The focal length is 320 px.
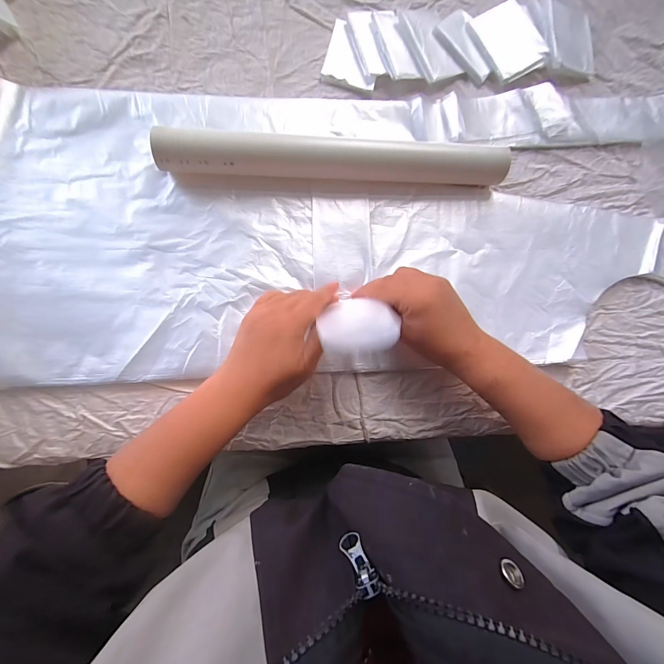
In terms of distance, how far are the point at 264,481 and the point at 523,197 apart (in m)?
0.447

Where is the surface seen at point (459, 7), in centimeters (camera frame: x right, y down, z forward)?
(16.0, -40.9, 39.9)

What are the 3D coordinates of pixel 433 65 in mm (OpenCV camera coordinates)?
(117, -310, 369)

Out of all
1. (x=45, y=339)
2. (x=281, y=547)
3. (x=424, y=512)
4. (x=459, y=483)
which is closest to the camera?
(x=424, y=512)

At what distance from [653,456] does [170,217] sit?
0.463 meters

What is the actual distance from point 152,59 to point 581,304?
0.549m

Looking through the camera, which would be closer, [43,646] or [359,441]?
[43,646]

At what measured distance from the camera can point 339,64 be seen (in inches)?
14.32

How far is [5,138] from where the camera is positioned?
312 millimetres

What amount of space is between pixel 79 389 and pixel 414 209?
388 millimetres

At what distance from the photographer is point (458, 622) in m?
0.123

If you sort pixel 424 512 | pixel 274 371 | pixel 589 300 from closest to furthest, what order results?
pixel 424 512, pixel 274 371, pixel 589 300

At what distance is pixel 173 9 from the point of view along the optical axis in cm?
35.7

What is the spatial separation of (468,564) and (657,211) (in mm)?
479

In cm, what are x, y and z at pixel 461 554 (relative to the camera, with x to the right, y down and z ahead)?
(5.6, 9.6, 14.4)

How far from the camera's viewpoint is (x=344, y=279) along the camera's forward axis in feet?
1.130

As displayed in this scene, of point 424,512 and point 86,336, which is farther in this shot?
point 86,336

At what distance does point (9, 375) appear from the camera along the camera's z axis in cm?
29.9

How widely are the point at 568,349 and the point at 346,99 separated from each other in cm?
36.7

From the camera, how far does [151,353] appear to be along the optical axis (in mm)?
313

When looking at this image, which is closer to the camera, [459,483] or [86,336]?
[86,336]

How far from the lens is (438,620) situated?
4.90 inches

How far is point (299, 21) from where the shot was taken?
37.6 centimetres
